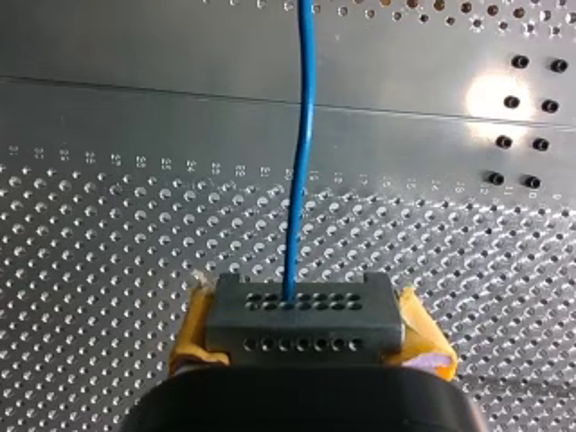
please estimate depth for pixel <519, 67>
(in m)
0.412m.
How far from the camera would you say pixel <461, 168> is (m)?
0.438m.
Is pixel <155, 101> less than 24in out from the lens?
Yes.
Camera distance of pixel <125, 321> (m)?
0.477m.
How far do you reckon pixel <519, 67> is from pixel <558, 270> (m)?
0.178m.
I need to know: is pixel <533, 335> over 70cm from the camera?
No.
